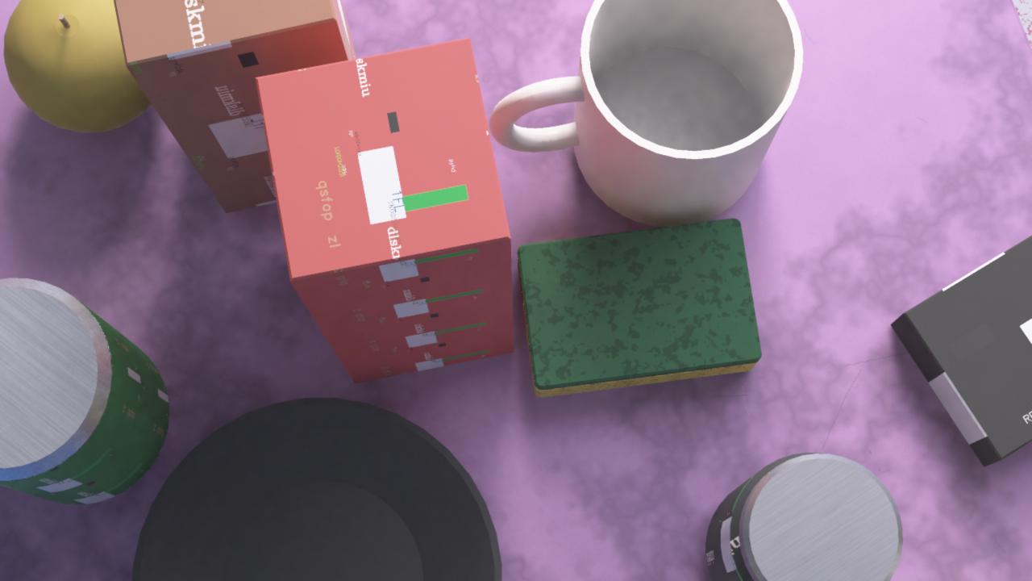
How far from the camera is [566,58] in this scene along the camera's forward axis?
74.1cm

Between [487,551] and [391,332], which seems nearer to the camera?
[391,332]

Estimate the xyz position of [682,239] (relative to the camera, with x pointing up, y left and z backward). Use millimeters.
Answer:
(21, -69, -695)

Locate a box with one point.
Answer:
(393, 208)

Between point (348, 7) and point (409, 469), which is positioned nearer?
point (409, 469)

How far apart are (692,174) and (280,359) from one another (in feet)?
0.64

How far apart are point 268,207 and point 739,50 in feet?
0.70

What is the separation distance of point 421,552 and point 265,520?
6.6 cm

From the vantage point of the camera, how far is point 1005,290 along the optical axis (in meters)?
0.69

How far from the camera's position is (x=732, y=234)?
696 mm

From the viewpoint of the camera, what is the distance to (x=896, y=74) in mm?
739

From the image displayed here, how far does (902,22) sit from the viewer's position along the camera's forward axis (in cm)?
74.4

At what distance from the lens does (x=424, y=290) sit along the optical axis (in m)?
0.56

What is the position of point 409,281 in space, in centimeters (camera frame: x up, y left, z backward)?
(0.3, 3.5, -54.4)

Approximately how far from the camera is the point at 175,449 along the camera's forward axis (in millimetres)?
706

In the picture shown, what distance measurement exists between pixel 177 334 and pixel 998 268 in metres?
0.35

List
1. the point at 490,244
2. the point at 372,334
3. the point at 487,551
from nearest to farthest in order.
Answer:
the point at 490,244 → the point at 372,334 → the point at 487,551

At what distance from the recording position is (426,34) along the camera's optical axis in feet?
2.44
